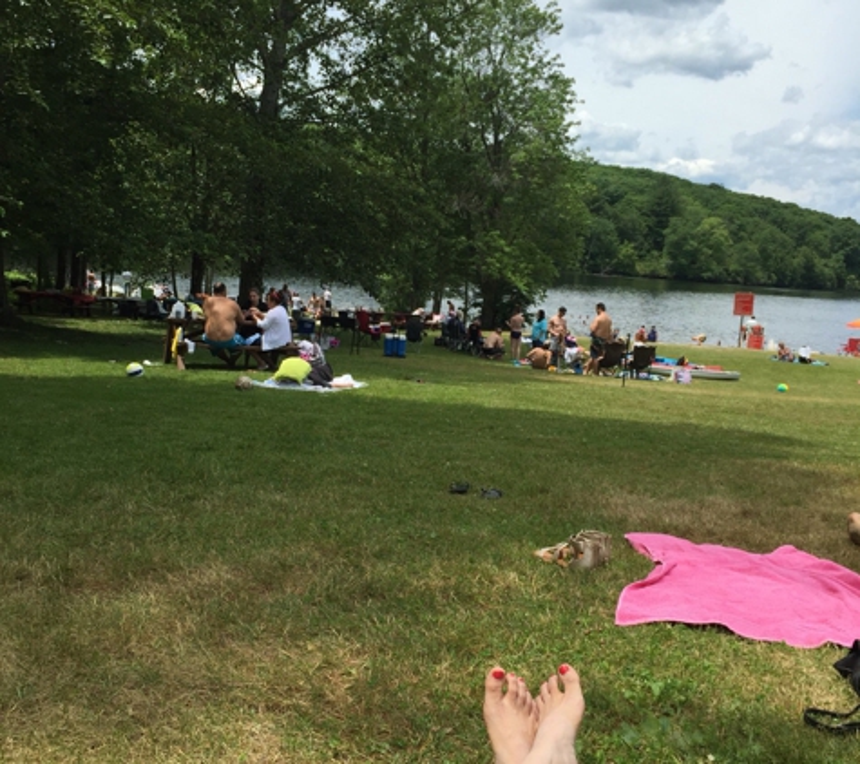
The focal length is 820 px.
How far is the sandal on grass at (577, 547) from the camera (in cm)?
417.6
